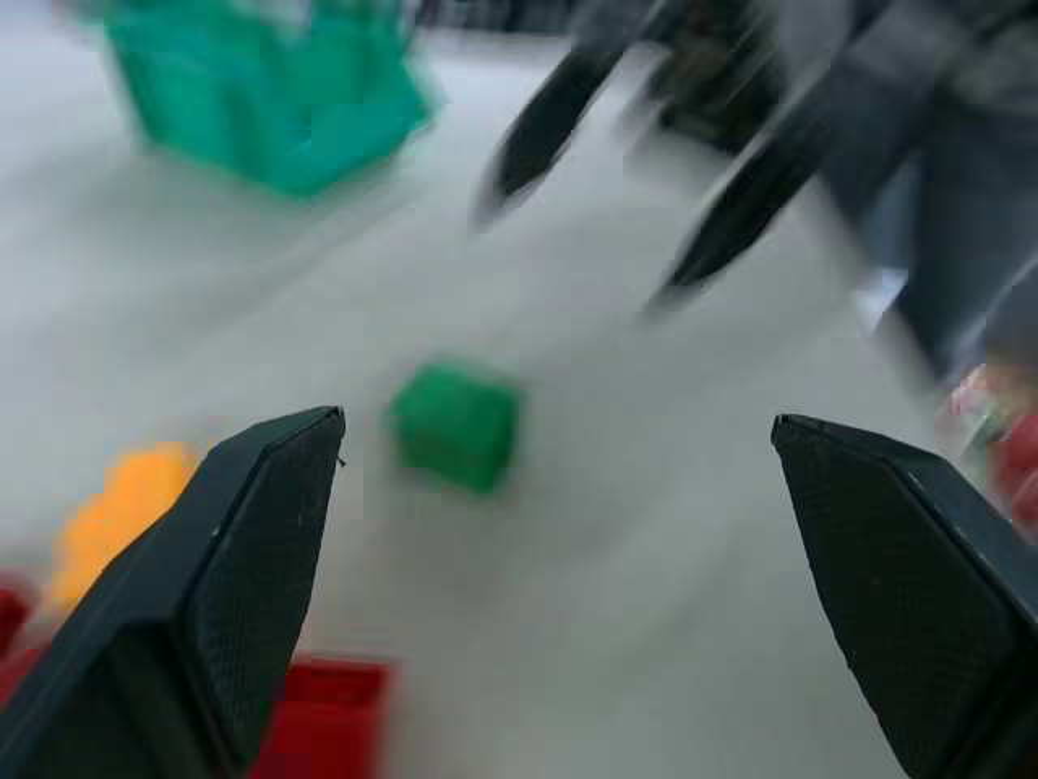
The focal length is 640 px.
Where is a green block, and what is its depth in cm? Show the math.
Position in the image: (458, 427)
Edges: (394, 398), (515, 445)
Size in the image = sqrt((515 - 394)^2 + (445 - 398)^2) = 130 px
Actual size ≈ 4.7 cm
Depth = focal length * actual size / size in the image = 640 * 4.7 / 130 = 23.1 cm
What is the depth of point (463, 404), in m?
0.233
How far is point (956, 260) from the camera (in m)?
0.881
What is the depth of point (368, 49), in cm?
43.9
